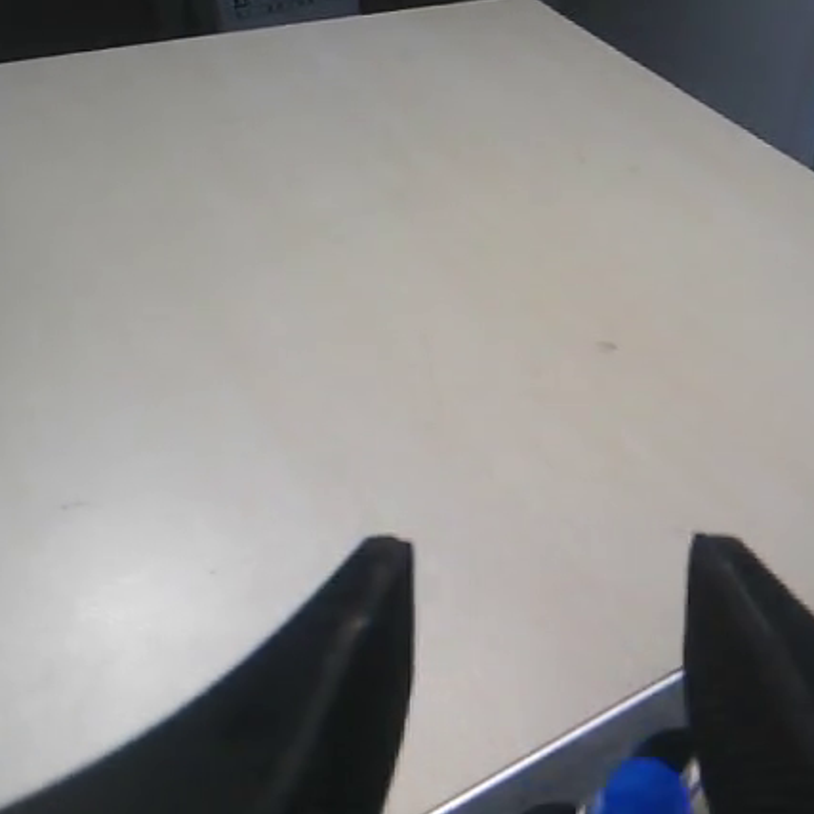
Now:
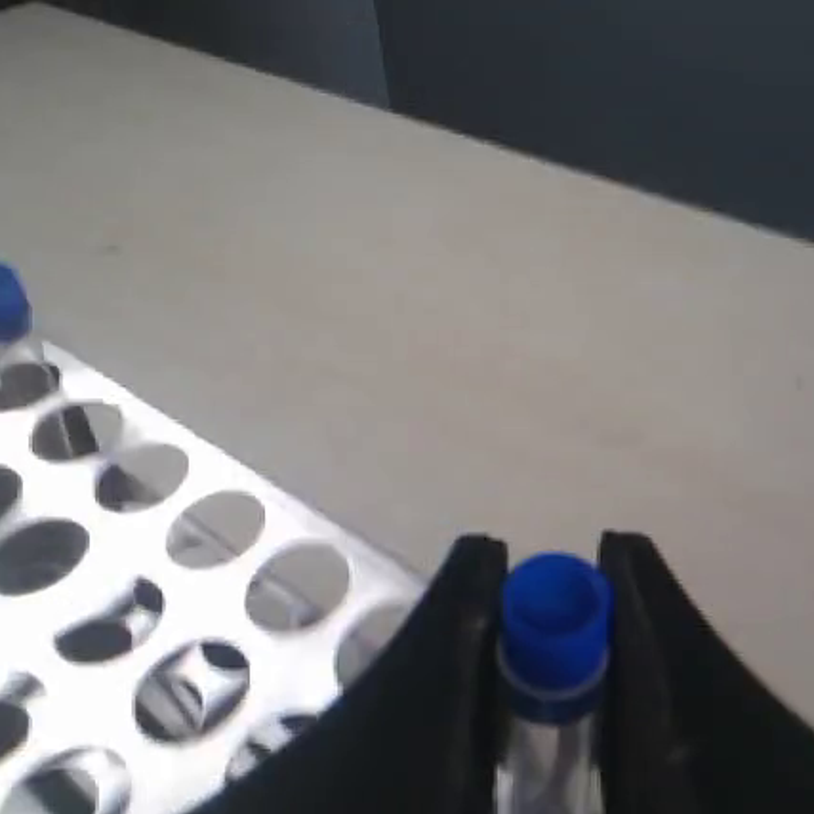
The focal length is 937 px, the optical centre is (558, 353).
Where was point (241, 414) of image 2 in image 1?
hidden
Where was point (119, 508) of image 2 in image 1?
out of view
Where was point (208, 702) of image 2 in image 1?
out of view
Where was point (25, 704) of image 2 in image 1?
out of view
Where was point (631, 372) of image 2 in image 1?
out of view
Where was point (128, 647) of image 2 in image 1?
out of view
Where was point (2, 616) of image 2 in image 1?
out of view
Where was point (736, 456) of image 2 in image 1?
out of view
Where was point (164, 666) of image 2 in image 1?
out of view
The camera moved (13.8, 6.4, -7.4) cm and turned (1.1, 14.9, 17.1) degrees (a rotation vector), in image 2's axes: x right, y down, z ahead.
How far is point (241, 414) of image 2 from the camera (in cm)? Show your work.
Match in image 1: hidden, so can't triangulate
Estimated depth ≈ 36.9 cm
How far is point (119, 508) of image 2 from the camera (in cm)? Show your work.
Match in image 1: out of view, so can't triangulate
Estimated depth ≈ 21.3 cm
